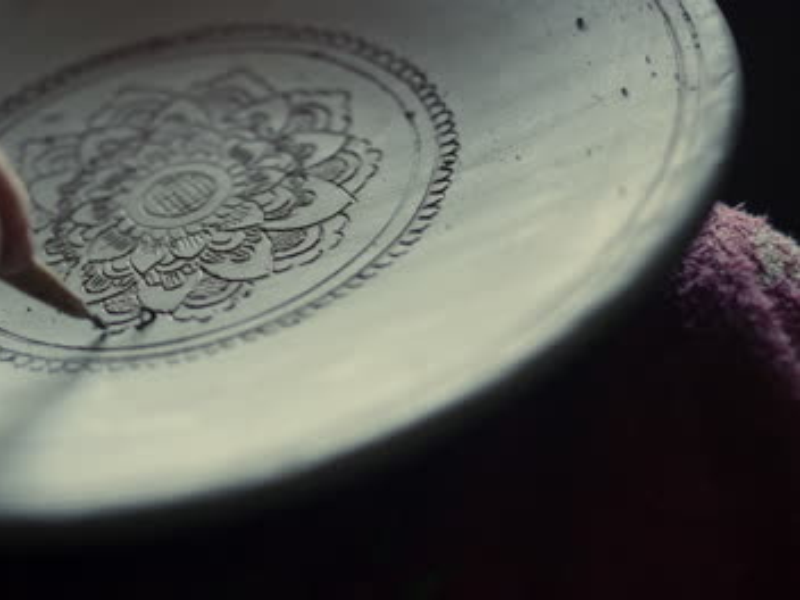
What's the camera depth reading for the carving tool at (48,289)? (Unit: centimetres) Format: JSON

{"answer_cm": 42}

